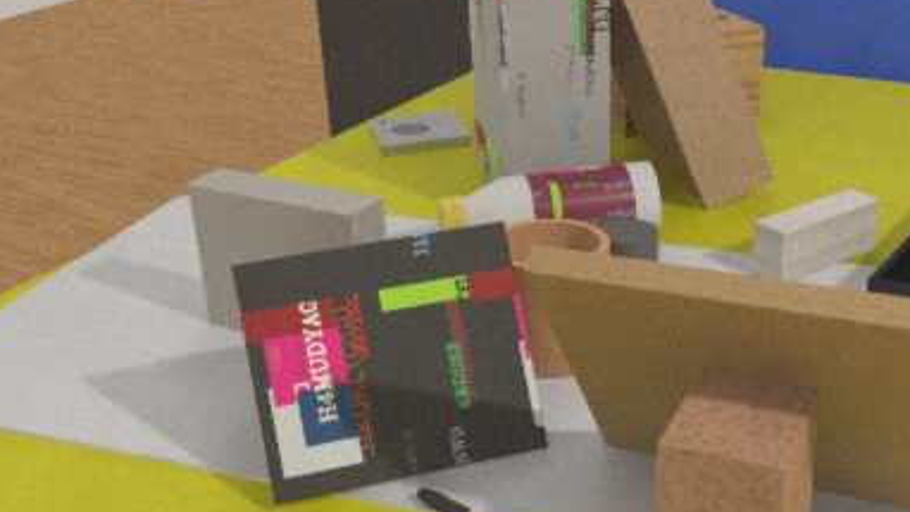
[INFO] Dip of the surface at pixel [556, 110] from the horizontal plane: 90 degrees
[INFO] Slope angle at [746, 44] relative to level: 89 degrees
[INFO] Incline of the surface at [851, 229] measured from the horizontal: 90 degrees
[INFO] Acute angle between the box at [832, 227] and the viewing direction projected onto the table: 59 degrees
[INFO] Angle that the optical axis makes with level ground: 24 degrees
